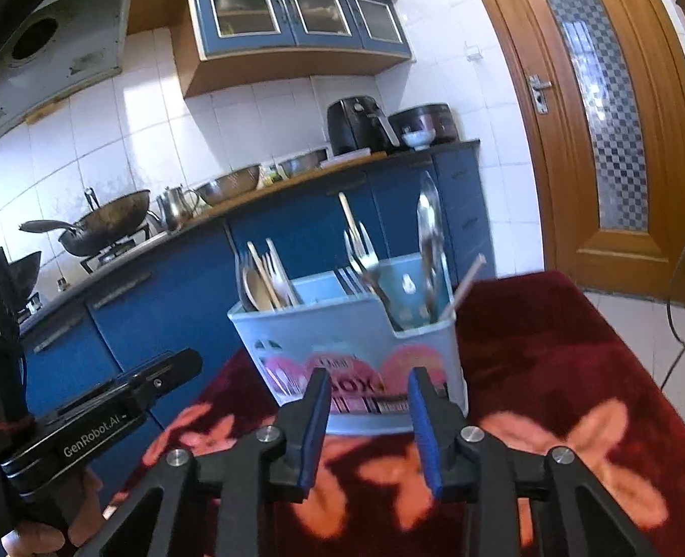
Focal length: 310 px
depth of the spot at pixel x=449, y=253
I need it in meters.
About 1.278 meters.
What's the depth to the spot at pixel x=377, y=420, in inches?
About 10.2 inches.
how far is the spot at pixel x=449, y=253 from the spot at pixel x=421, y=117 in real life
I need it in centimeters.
About 64.8 centimeters.
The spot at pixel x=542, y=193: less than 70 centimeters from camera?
No.
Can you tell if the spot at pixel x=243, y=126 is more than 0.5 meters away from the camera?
Yes.
